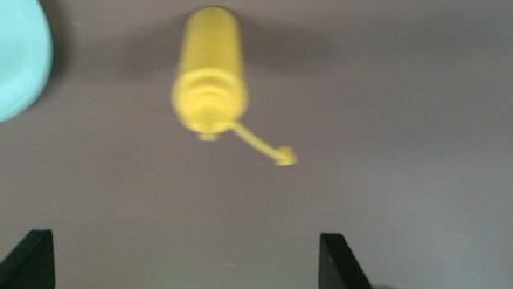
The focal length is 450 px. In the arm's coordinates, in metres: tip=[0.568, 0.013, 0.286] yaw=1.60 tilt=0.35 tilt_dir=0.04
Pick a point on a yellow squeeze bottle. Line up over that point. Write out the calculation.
Yellow squeeze bottle: at (209, 93)
Spot straight below the gripper: (203, 3)
Error right in the image: about 0.006 m
Error up in the image: about -0.015 m
Image right, in the arm's axes = (cos(yaw), sin(yaw)) = (cos(1.60), sin(1.60)) = (-0.029, 1.000)
Image up, in the arm's axes = (-sin(yaw), cos(yaw)) = (-1.000, -0.029)
Move = error right * image right + error up * image up = 0.006 * (-0.029, 1.000) + (-0.015) * (-1.000, -0.029) = (0.015, 0.006) m
Target = tip + move = (0.568, 0.013) + (0.015, 0.006) = (0.583, 0.019) m
Distance to move = sqrt(0.015^2 + 0.006^2) = 0.016 m
Already lined up (within 0.02 m)? 0.016 < 0.02, so yes
